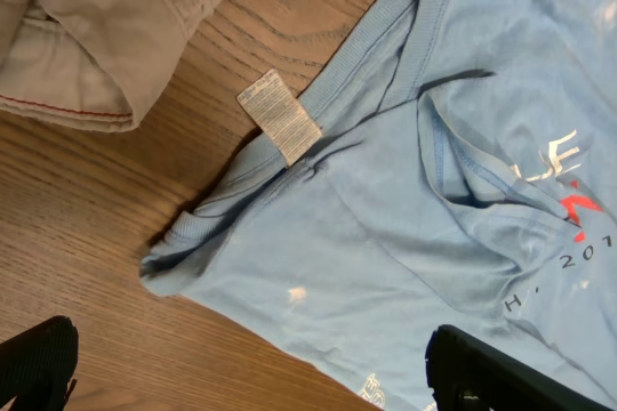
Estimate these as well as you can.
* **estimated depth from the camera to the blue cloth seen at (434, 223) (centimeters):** 25.3
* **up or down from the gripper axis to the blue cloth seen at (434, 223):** down
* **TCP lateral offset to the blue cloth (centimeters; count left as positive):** -12.4
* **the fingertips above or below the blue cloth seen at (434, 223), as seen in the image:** below
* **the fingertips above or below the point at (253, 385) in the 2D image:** above
